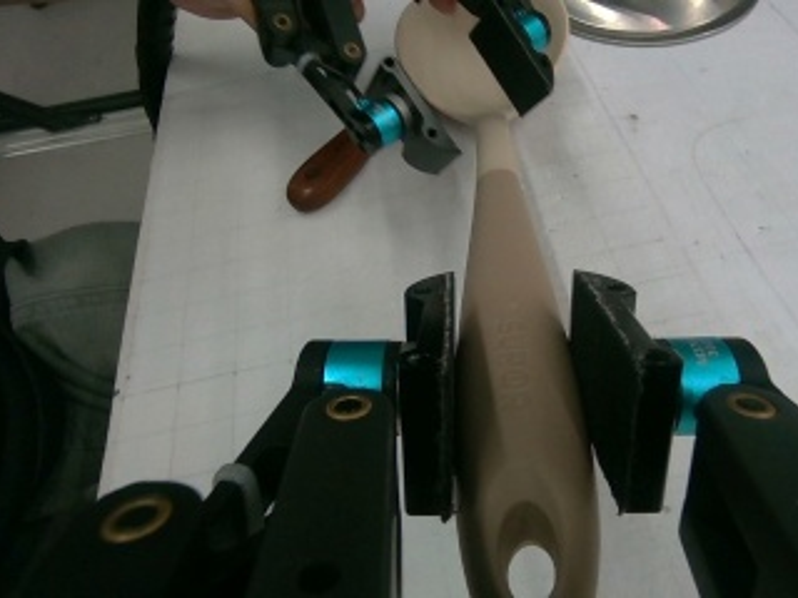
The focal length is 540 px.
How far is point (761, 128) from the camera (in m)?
0.270
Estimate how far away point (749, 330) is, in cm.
21.1
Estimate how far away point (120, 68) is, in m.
1.457
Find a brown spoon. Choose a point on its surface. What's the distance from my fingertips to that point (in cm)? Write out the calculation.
Where the fingertips would meet: at (501, 329), depth ≈ 11.2 cm
Brown spoon: at (327, 170), depth ≈ 26.4 cm
Forward = object depth - fingertip depth = 26.4 - 11.2 = 15.2 cm
Right of the fingertips ≈ -7.2 cm
Down from the fingertips ≈ -6.8 cm
Total distance = sqrt(forward^2 + right^2 + down^2) = sqrt(15.2^2 + (-7.2)^2 + (-6.8)^2) = 18.1 cm
